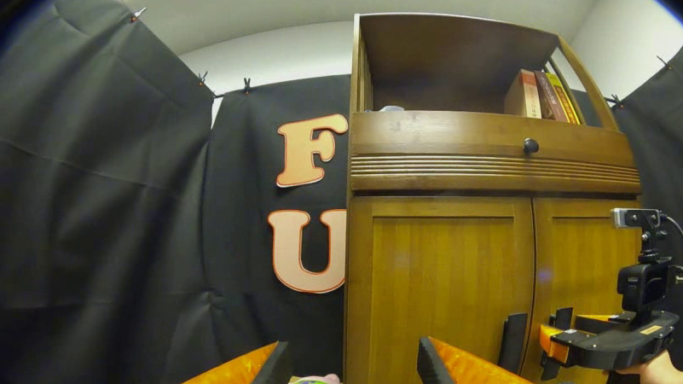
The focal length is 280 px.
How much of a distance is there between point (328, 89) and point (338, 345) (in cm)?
117.2

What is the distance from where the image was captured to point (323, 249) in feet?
2.978

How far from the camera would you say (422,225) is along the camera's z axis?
376 millimetres

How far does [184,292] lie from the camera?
31.38 inches

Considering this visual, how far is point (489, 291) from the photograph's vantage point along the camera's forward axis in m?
0.332

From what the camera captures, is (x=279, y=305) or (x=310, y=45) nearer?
(x=279, y=305)

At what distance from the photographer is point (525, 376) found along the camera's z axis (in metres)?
0.261

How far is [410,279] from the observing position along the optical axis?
357 millimetres

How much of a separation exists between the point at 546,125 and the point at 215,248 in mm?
1093

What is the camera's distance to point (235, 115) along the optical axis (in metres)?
1.164

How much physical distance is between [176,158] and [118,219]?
0.376 meters

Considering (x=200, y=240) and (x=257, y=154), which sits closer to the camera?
(x=200, y=240)

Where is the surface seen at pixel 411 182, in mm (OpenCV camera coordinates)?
(103, -18, 394)

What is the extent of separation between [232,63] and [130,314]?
1.990 m

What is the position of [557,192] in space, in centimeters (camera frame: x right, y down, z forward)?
(35.2, -1.1, 34.6)

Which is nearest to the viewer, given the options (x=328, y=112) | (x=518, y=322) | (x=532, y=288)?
(x=518, y=322)

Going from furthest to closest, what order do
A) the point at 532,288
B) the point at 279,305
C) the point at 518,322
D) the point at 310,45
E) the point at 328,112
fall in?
the point at 310,45, the point at 328,112, the point at 279,305, the point at 532,288, the point at 518,322

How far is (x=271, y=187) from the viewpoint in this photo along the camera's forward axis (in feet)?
3.359

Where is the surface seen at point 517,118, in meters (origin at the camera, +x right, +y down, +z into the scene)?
(0.311, -0.160, 0.402)

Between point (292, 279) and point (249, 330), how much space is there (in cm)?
32.0

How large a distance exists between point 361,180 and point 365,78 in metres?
0.392

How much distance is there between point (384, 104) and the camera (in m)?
0.899

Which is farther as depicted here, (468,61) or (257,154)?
(257,154)
